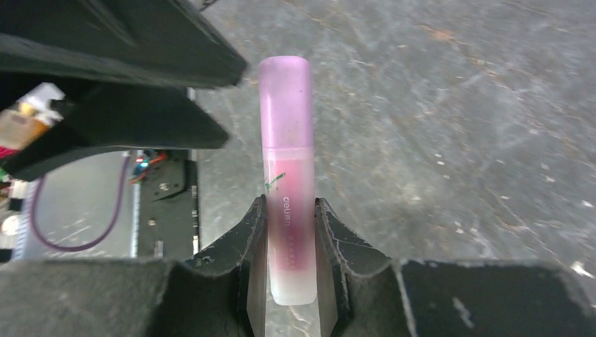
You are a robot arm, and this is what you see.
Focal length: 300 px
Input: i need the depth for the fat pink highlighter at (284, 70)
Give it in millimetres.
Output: Seen from the camera, the fat pink highlighter at (284, 70) lies at a depth of 132 millimetres.
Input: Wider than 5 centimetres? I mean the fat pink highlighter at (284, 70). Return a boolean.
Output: False
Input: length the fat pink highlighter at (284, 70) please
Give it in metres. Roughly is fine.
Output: The longest visible dimension of the fat pink highlighter at (284, 70) is 0.11 metres.
